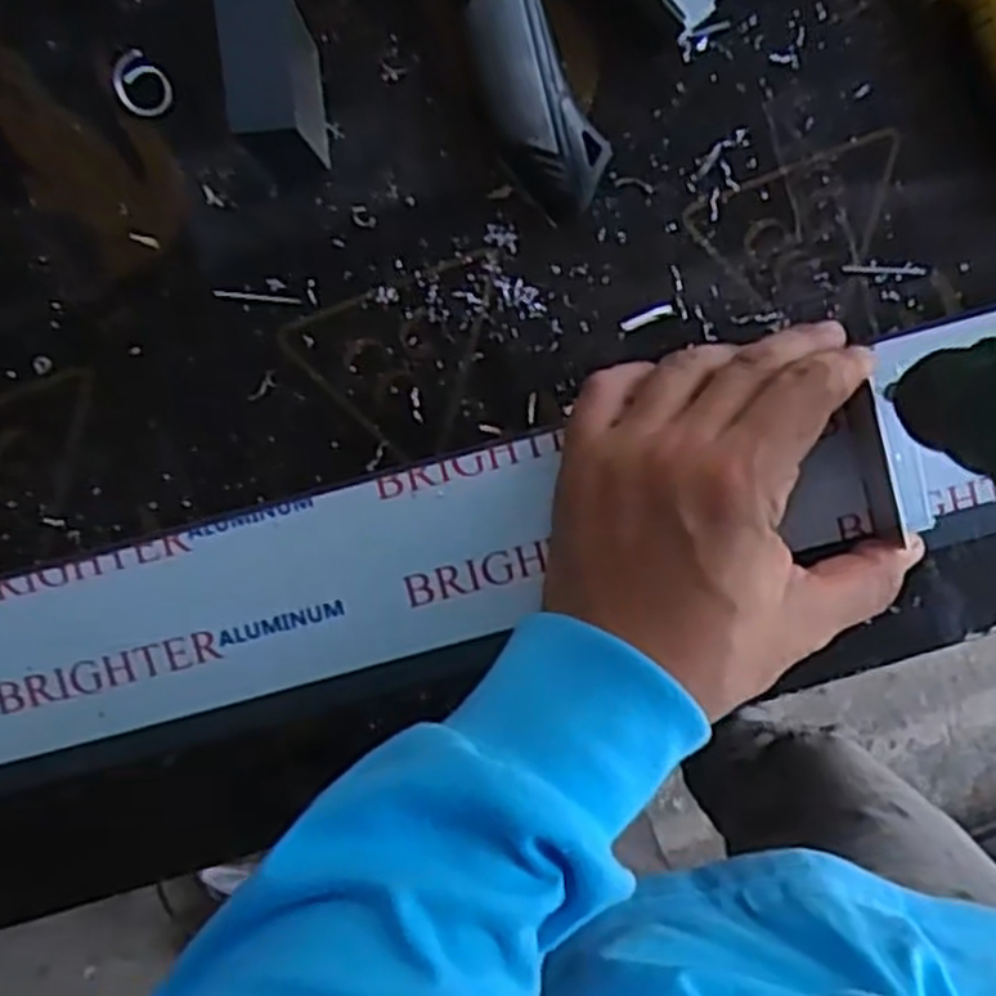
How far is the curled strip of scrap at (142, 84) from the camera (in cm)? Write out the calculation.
Edges: (138, 49), (139, 118)
Physical size: about 2.6 cm
Size in pixels = sqrt((139 - 138)^2 + (118 - 49)^2) = 69 px
Focal length: about 1010 px
Depth = focal length * physical size / size in pixels = 1010 * 2.6 / 69 = 38.1 cm
